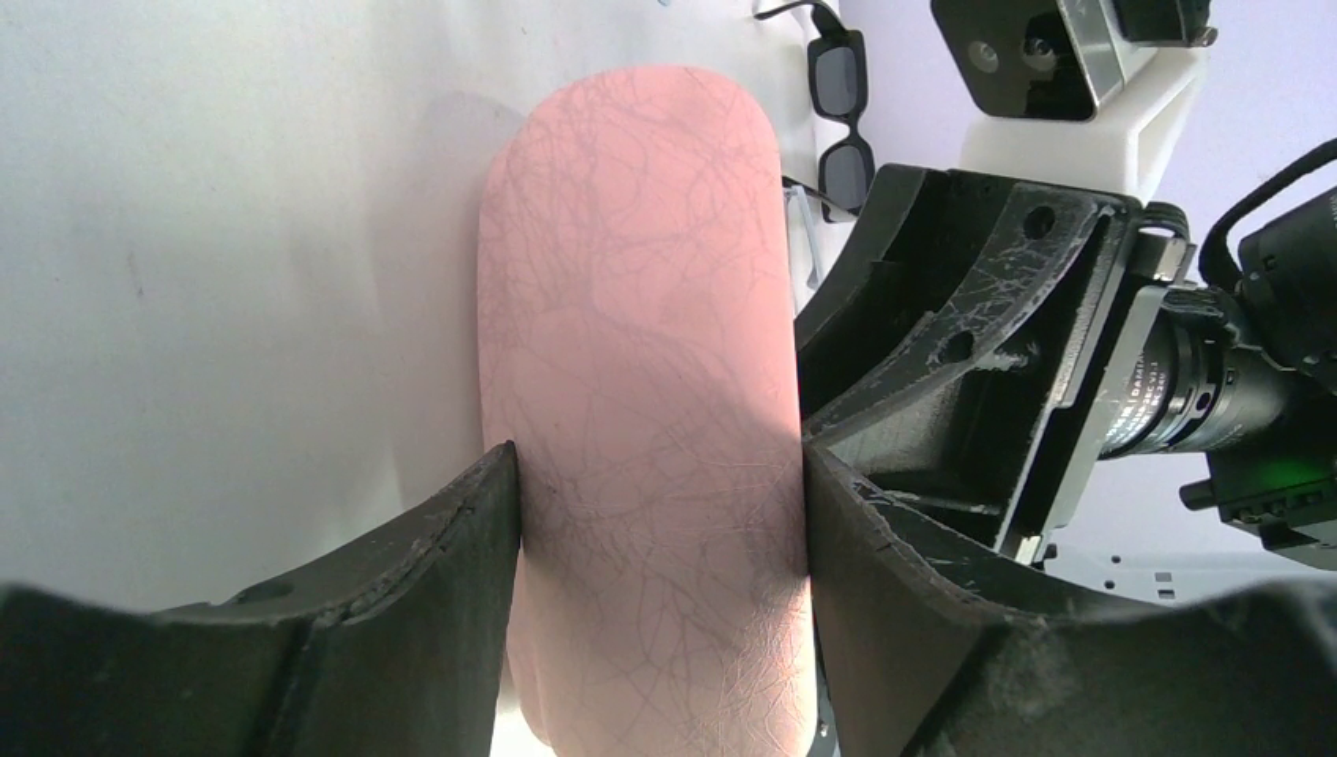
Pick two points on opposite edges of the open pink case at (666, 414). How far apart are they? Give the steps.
Actual size ≈ 6.7 cm
Opposite edges: (483, 426), (797, 406)
Apparent size = √((797 − 483)² + (426 − 406)²) = 315 px
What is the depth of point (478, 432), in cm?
17.3
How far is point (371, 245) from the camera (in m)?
0.14
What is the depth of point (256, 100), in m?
0.12
